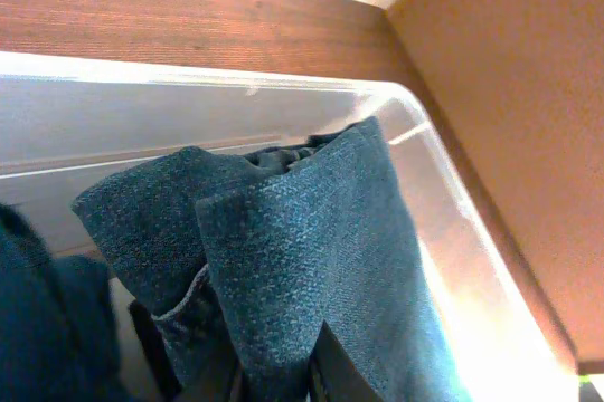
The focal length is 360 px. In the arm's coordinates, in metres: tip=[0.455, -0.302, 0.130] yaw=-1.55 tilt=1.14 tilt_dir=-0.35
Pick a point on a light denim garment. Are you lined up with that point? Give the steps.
Light denim garment: pixel (272, 257)
Where the gripper would land if lowered vertically: (112, 375)
Offset right in the image ≈ -0.020 m, ignoring height (the point only appears right of the landing spot because of the viewpoint)
Offset up in the image ≈ 0.007 m
Image right, in the arm's axes = (cos(yaw), sin(yaw)) = (cos(-1.55), sin(-1.55)) = (0.021, -1.000)
Image up, in the arm's axes = (-sin(yaw), cos(yaw)) = (1.000, 0.021)
Move = offset right × image right + offset up × image up = -0.020 × (0.021, -1.000) + 0.007 × (1.000, 0.021) = (0.007, 0.020) m
Target = tip + move = (0.455, -0.302) + (0.007, 0.020) = (0.462, -0.282) m
Distance to move = √(0.007² + 0.020²) = 0.021 m
Lined up (within 0.02 m)? 0.021 ≥ 0.02, so no
